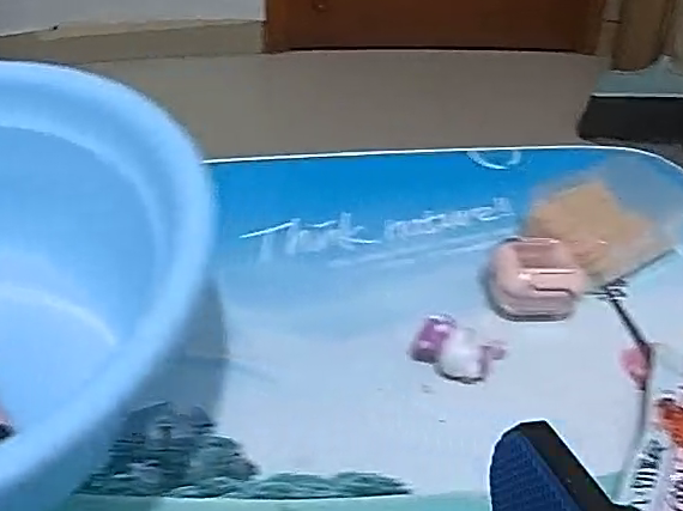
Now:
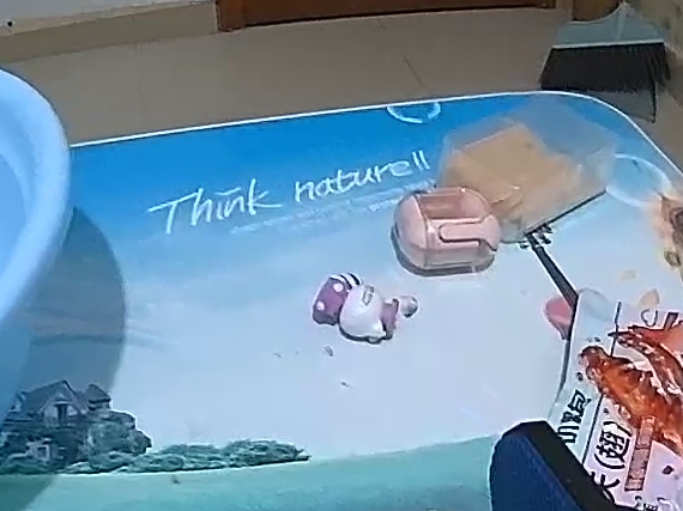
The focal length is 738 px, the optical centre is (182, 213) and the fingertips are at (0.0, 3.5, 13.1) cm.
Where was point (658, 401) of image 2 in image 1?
out of view
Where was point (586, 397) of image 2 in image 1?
[661, 446]
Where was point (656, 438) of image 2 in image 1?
out of view
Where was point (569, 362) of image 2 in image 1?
[646, 411]
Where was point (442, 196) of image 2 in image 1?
[534, 246]
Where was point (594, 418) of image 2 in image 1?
[669, 466]
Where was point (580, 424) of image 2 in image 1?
[657, 470]
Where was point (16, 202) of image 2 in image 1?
[140, 222]
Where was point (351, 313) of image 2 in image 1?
[450, 353]
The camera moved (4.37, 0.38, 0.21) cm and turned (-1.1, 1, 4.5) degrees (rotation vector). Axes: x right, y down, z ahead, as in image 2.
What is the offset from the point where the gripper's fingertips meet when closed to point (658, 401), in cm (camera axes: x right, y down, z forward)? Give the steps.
Match in image 1: out of view, so can't triangulate
Depth ≈ 24.2 cm
Right of the camera ≈ 19.0 cm
Down from the camera ≈ 7.5 cm
Offset = (right, down, depth) - fingertips = (19.0, 7.5, 24.2) - (0.0, 3.5, 13.1) = (19.0, 4.0, 11.1) cm
If I closed now, would that point be between the fingertips? no
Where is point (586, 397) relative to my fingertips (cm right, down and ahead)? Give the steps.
Match in image 1: (661, 446)
Lens distortion: too large to triangulate
Depth ≈ 25.2 cm
Right of the camera ≈ 15.9 cm
Down from the camera ≈ 7.3 cm
Offset = (right, down, depth) - fingertips = (15.9, 7.3, 25.2) - (0.0, 3.5, 13.1) = (15.9, 3.8, 12.1) cm
If I closed now, would that point be between the fingertips? no
